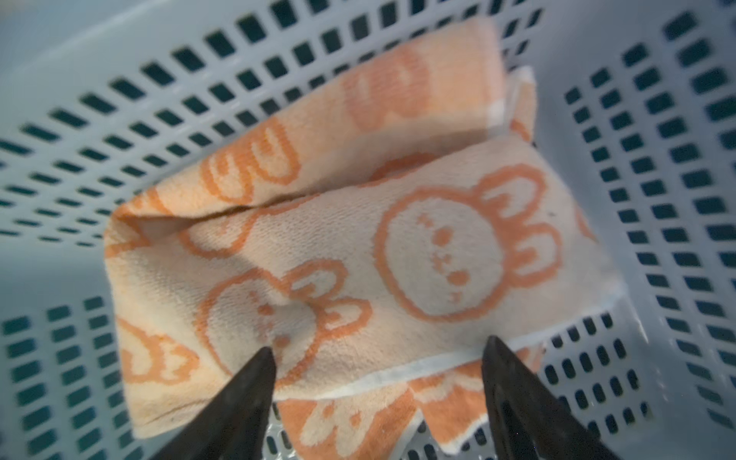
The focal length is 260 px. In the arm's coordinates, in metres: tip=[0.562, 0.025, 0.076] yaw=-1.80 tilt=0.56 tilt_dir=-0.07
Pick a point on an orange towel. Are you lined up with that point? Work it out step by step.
Orange towel: pixel (341, 245)
Going straight down, the gripper lands at: (365, 363)
Error right in the image: about -0.010 m
Error up in the image: about 0.041 m
Image right, in the arm's axes = (cos(yaw), sin(yaw)) = (cos(-1.80), sin(-1.80)) = (-0.227, -0.974)
Image up, in the arm's axes = (-sin(yaw), cos(yaw)) = (0.974, -0.227)
Move = error right * image right + error up * image up = -0.010 * (-0.227, -0.974) + 0.041 * (0.974, -0.227) = (0.042, 0.000) m
Goal = tip + move = (0.562, 0.025) + (0.042, 0.000) = (0.604, 0.025) m
Length of the move = sqrt(0.042^2 + 0.000^2) = 0.042 m
Lined up (within 0.02 m)? 0.042 >= 0.02, so no
